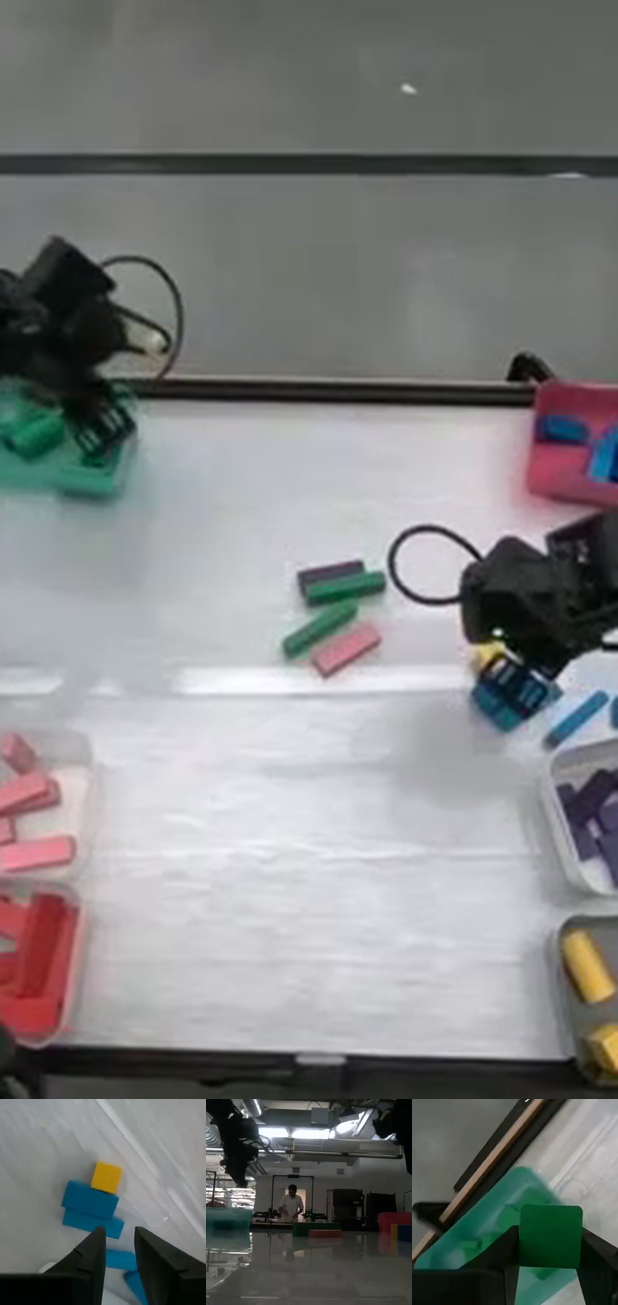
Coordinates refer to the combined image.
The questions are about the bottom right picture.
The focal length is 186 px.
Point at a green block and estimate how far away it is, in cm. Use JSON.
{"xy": [551, 1236], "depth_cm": 8.1}
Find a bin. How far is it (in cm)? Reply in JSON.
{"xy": [483, 1242], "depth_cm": 24.8}
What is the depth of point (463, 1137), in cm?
120.6
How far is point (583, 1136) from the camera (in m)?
0.244
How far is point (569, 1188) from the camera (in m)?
0.249
